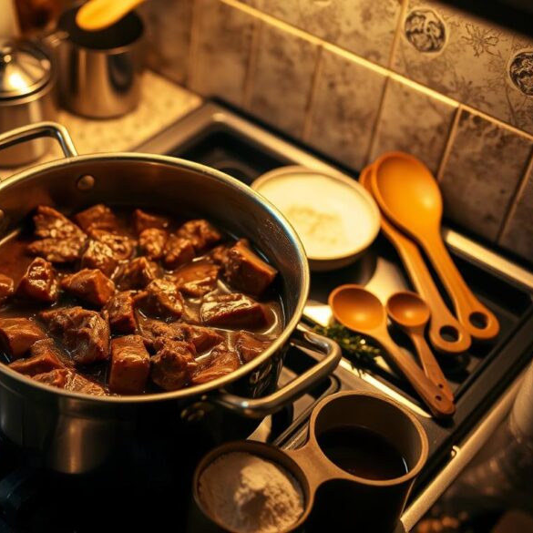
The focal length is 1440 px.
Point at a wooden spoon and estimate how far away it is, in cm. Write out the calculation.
Pixel: (424, 286)
Opposite edges: (363, 169), (459, 353)
Size in pixels = sqrt((459 - 363)**2 + (353 - 169)**2) = 208 px
Real size ~ 16.9 cm
Distance from the camera = focal length * real size / size in pixels = 1440 * 16.9 / 208 = 117.0 cm
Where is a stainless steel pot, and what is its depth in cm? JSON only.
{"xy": [119, 416], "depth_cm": 95.2}
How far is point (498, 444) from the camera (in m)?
1.092
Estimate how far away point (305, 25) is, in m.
1.257
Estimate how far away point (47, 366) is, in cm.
102.8
